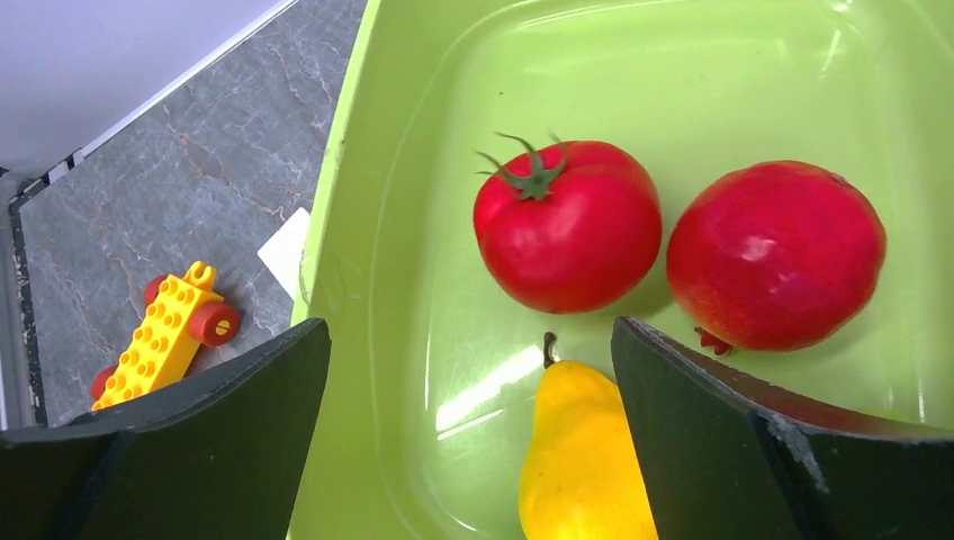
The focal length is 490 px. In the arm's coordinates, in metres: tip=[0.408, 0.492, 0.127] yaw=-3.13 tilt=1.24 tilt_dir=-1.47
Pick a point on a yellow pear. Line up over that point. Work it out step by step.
Yellow pear: pixel (585, 450)
Spot straight below the gripper: (527, 374)
Offset right in the image ≈ 0.030 m
Offset up in the image ≈ -0.036 m
Image right, in the arm's axes = (cos(yaw), sin(yaw)) = (cos(-3.13), sin(-3.13)) = (-1.000, -0.012)
Image up, in the arm's axes = (-sin(yaw), cos(yaw)) = (0.012, -1.000)
Move = offset right * image right + offset up * image up = 0.030 * (-1.000, -0.012) + (-0.036) * (0.012, -1.000) = (-0.030, 0.036) m
New position = tip + move = (0.408, 0.492) + (-0.030, 0.036) = (0.378, 0.528) m
Distance to move = sqrt((-0.030)^2 + 0.036^2) = 0.047 m
Lined up to begin with (within 0.02 m)? 0.047 >= 0.02, so no
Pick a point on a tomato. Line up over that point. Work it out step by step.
Tomato: pixel (569, 225)
Spot straight below the gripper: (527, 374)
Offset right in the image ≈ 0.031 m
Offset up in the image ≈ 0.046 m
Image right, in the arm's axes = (cos(yaw), sin(yaw)) = (cos(-3.13), sin(-3.13)) = (-1.000, -0.012)
Image up, in the arm's axes = (-sin(yaw), cos(yaw)) = (0.012, -1.000)
Move = offset right * image right + offset up * image up = 0.031 * (-1.000, -0.012) + 0.046 * (0.012, -1.000) = (-0.030, -0.046) m
New position = tip + move = (0.408, 0.492) + (-0.030, -0.046) = (0.378, 0.446) m
Distance to move = sqrt((-0.030)^2 + (-0.046)^2) = 0.055 m
Lined up to begin with (within 0.02 m)? 0.055 >= 0.02, so no
